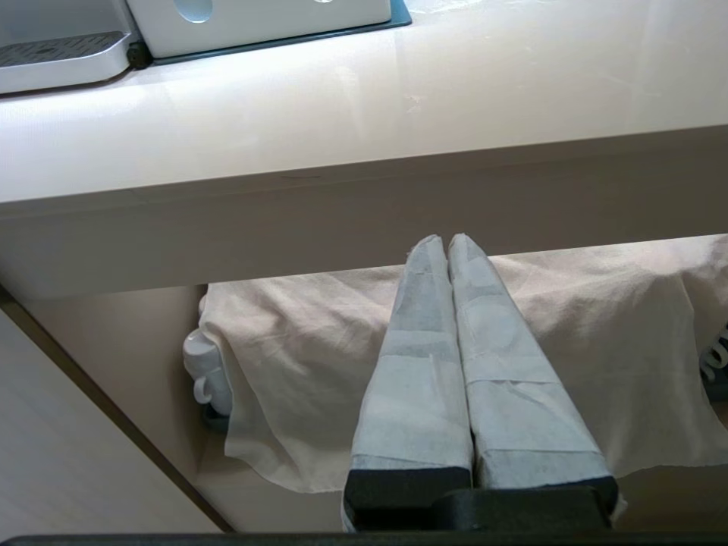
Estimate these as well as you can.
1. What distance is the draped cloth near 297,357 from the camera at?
The z-distance from the camera to the draped cloth near 297,357 is 68.3 cm.
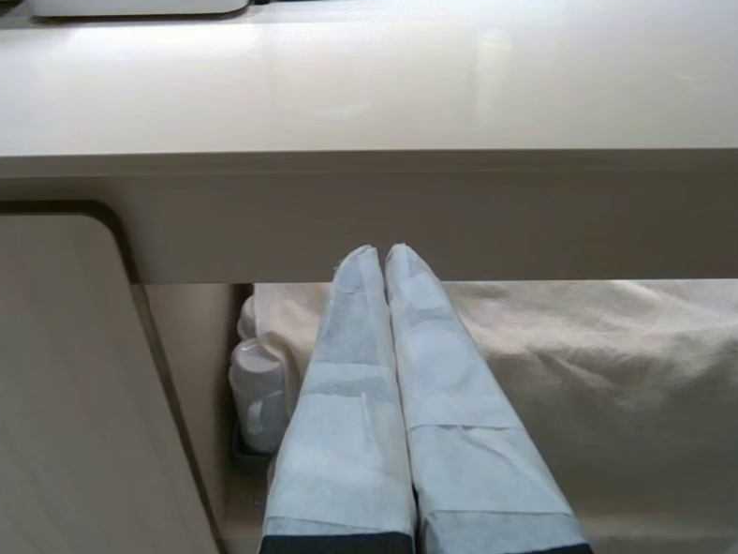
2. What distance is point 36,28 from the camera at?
The z-distance from the camera to point 36,28 is 49.3 cm.
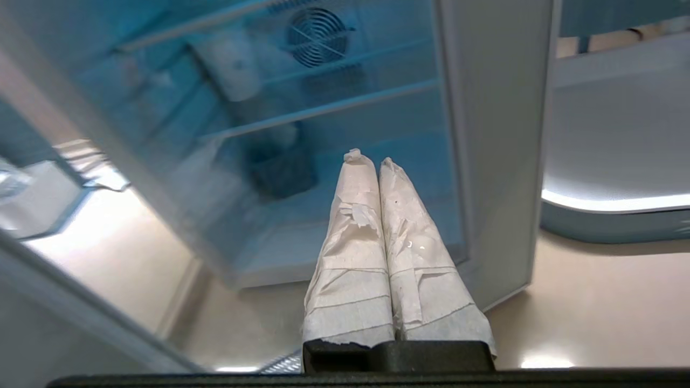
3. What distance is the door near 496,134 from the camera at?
The z-distance from the camera to the door near 496,134 is 24.8 cm.
